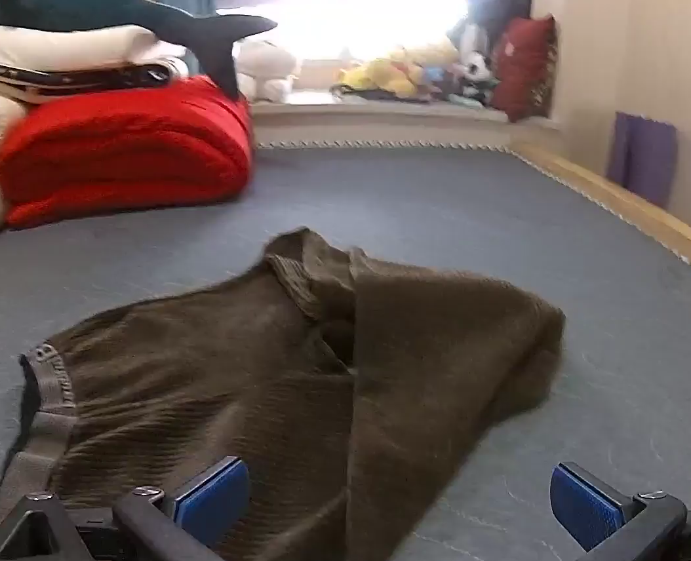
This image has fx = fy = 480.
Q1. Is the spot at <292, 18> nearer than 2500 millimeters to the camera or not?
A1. Yes.

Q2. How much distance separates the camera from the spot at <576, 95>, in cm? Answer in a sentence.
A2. The camera is separated from the spot at <576, 95> by 147.2 centimeters.

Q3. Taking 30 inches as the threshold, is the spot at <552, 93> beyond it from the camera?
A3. Yes.

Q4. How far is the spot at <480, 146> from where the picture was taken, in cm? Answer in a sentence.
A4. Looking through the camera, the spot at <480, 146> is about 166.5 centimeters away.

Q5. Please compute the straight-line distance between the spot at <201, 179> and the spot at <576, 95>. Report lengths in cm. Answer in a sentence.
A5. distance from the spot at <201, 179> to the spot at <576, 95> is roughly 123.3 centimeters

